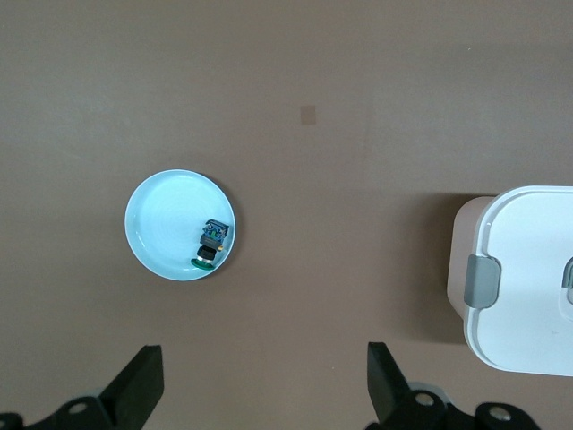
**Along the viewing direction, how far away is the blue plate at (161, 233)?**
59 cm

**How far away from the viewer does point (207, 291) sit?**
60 cm

**Distance, point (41, 203) to point (207, 291)?**
33 cm

**What's the distance to point (21, 325) from the camera position?**
63 cm

**Let me check the distance from point (101, 238) to the blue plate at (161, 233).**
11 cm

**How far from point (21, 325) is point (353, 143)?**
68 cm

**I'd like the distance from the camera to point (353, 143).**
56 cm

**Work out how far point (265, 105) is from the camera's viewpoint.**
56 cm

